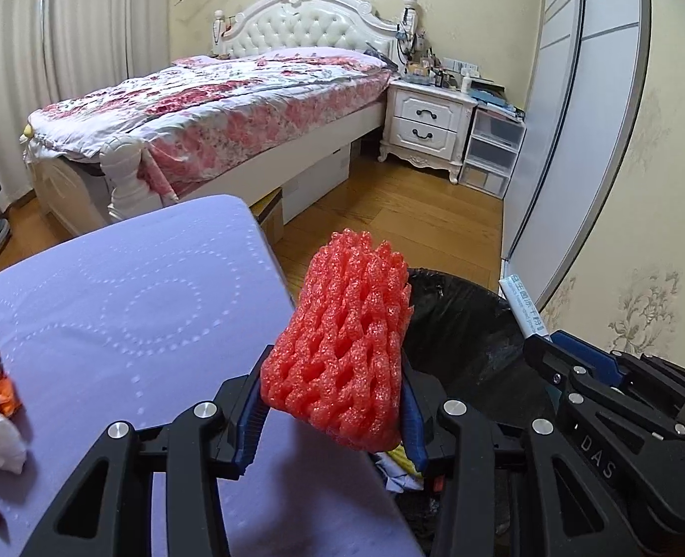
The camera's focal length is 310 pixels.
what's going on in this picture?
a black gripper is holding a red foam net sleeve next to a purple surface and a black-lined bin in a bedroom.
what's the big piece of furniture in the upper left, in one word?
bed
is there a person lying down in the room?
no, there's nobody lying down in view.
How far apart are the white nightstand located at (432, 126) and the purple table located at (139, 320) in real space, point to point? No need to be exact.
approximately 184 cm
